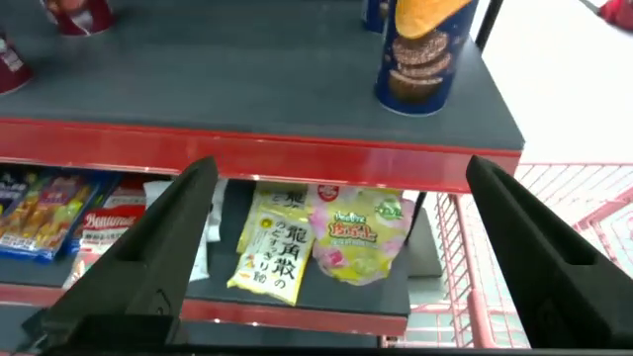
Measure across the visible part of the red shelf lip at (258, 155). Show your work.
Physical size ≈ 4.0 cm
Opposite edges: (257, 178), (260, 133)
Size in the image = √((260 − 257)² + (178 − 133)²) = 45 px
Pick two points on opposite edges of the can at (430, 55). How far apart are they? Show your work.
Physical size ≈ 5.5 cm
Opposite edges: (384, 47), (457, 60)
Size in the image = √((457 − 384)² + (60 − 47)²) = 74 px
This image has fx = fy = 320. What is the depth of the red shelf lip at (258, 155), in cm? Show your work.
Depth = focal length × physical size / size in the image = 320 × 4.0 / 45 = 28.4 cm
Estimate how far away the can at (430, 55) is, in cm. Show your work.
Depth = focal length × physical size / size in the image = 320 × 5.5 / 74 = 23.8 cm
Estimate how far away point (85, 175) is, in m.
0.738
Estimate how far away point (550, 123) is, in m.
1.883
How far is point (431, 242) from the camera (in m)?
1.194
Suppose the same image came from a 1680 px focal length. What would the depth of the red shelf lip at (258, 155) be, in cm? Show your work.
Depth = focal length × physical size / size in the image = 1680 × 4.0 / 45 = 149.3 cm
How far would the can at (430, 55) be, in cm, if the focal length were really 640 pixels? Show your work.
Depth = focal length × physical size / size in the image = 640 × 5.5 / 74 = 47.6 cm
